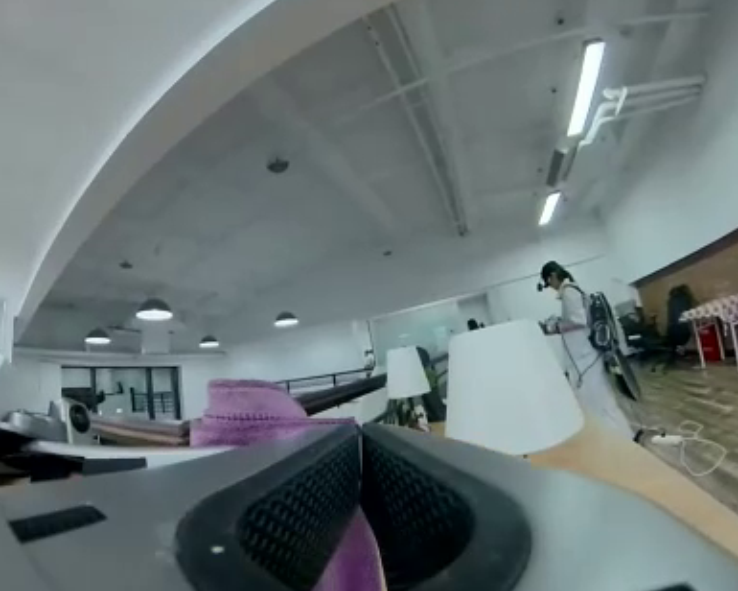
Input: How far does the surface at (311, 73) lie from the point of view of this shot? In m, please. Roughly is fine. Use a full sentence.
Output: The camera is separated from the surface at (311, 73) by 2.2m.
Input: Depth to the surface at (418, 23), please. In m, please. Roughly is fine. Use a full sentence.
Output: The image puts the surface at (418, 23) at a depth of 1.7m.
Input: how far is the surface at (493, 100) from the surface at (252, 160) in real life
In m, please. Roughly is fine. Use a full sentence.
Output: The 3D distance between the surface at (252, 160) and the surface at (493, 100) comes to 2.9m.
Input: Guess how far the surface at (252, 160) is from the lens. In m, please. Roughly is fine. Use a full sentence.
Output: Looking through the camera, the surface at (252, 160) is about 3.1m away.
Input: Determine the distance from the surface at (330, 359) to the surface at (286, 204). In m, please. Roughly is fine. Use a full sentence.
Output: Going straight from the surface at (330, 359) to the surface at (286, 204) covers 3.6m.
